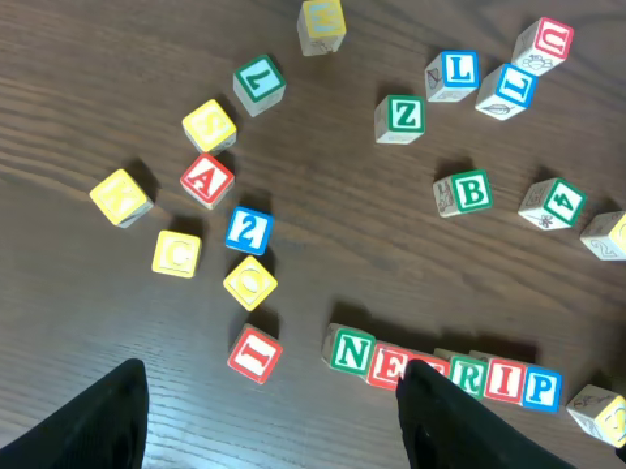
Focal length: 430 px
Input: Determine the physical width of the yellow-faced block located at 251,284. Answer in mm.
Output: About 30 mm across.
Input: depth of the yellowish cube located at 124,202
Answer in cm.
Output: Depth: 30 cm.
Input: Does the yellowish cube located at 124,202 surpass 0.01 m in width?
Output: yes
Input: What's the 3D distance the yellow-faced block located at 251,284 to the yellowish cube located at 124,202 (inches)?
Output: The distance is about 4 in.
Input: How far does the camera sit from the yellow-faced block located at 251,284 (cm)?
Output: That's 31 cm.
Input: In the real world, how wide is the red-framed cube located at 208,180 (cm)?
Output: Maybe 3 cm.
